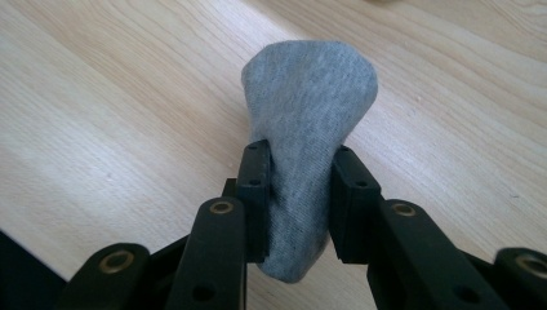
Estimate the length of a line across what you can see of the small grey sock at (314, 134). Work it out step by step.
Real span ≈ 6.6 cm
Endpoints: (306, 42), (325, 247)
Span in pixels = √((325 - 306)² + (247 - 42)²) = 206 px
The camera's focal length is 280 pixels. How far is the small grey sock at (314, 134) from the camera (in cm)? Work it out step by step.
Distance from the camera = focal length × real span / span in pixels = 280 × 6.6 / 206 = 9.0 cm
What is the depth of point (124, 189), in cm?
14.7
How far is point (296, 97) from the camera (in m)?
0.086
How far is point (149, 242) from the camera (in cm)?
14.4
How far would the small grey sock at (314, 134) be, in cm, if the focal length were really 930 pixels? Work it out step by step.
Distance from the camera = focal length × real span / span in pixels = 930 × 6.6 / 206 = 29.8 cm
